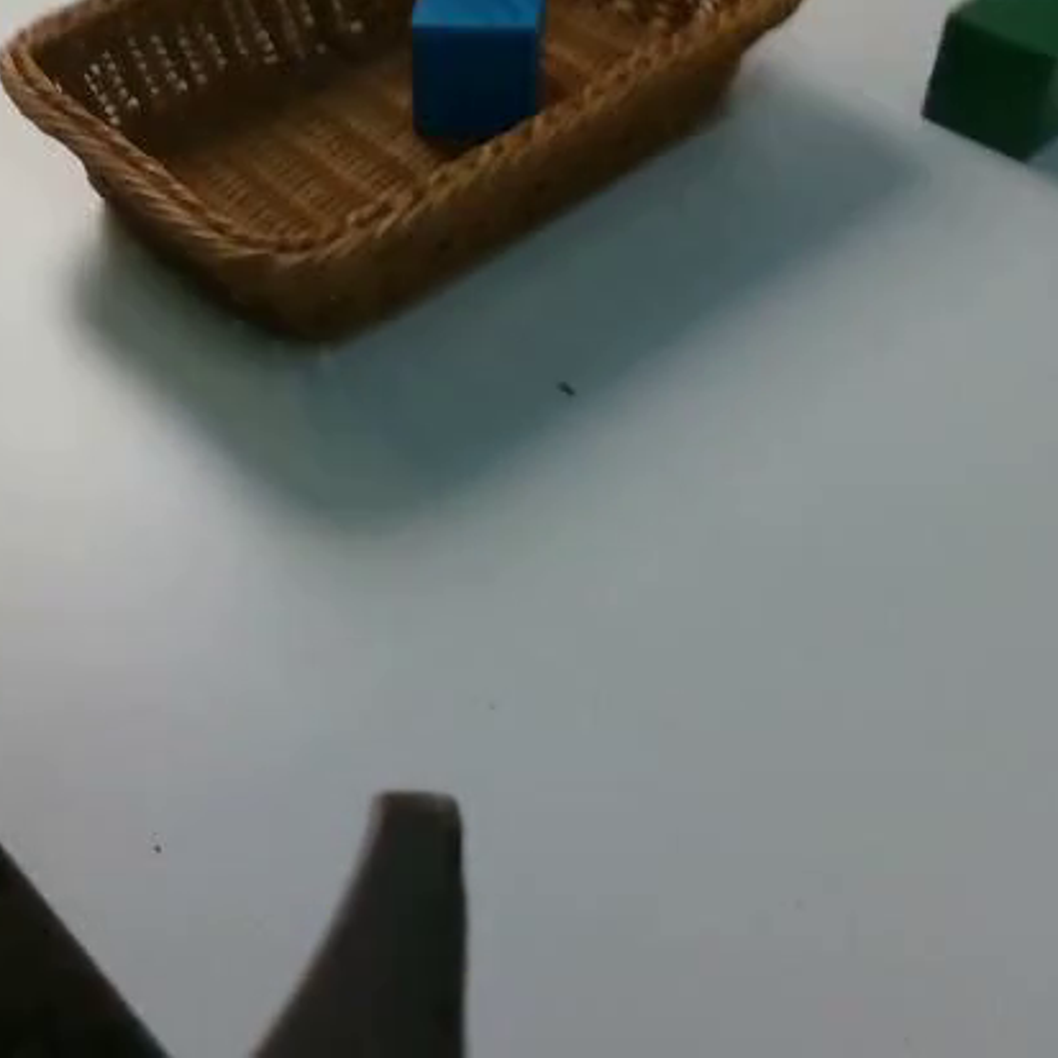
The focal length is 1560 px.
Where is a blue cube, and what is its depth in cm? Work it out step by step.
Location: (477, 47)
Opposite edges: (414, 49), (542, 55)
Size in pixels = √((542 - 414)² + (55 - 49)²) = 128 px
Actual size ≈ 5.0 cm
Depth = focal length × actual size / size in pixels = 1560 × 5.0 / 128 = 60.9 cm
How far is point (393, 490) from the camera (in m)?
0.528
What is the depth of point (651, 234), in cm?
61.4
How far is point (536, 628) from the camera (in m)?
0.487
